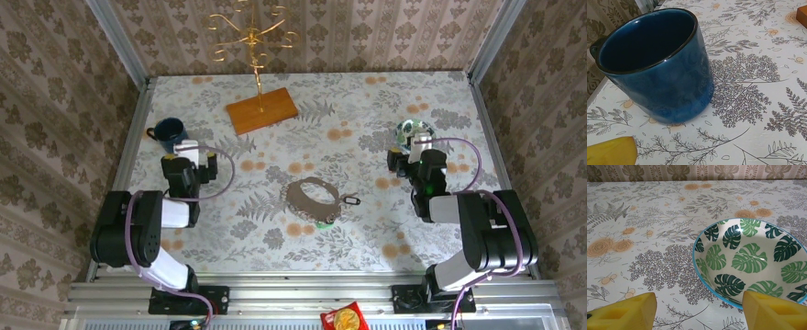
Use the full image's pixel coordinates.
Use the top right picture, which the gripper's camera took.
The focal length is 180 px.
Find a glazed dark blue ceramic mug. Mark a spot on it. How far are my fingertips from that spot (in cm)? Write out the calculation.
Where the fingertips would meet: at (725, 143), depth ≈ 9.4 cm
Glazed dark blue ceramic mug: at (658, 66), depth ≈ 12.2 cm
Forward = object depth - fingertip depth = 12.2 - 9.4 = 2.8 cm
Right of the fingertips ≈ -4.5 cm
Down from the fingertips ≈ -4.2 cm
Distance = √(forward² + right² + down²) = √(2.8² + (-4.5)² + (-4.2)²) = 6.8 cm
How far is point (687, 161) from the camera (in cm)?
16.1
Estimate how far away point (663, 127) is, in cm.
18.9
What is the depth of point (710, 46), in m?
0.266
